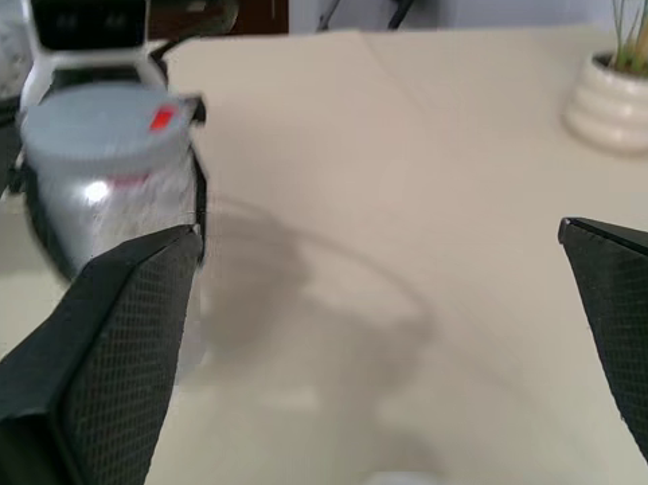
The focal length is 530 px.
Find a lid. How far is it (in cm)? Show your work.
Pixel: (92, 130)
Edge pixels: (20, 130), (187, 130)
Size in pixels = 187 - 20 = 167 px
Physical size: about 5.0 cm
Distance from the camera = focal length * physical size / size in pixels = 530 * 5.0 / 167 = 15.9 cm
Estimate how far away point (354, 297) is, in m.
0.33
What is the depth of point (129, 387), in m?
0.07
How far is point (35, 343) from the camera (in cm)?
6.1
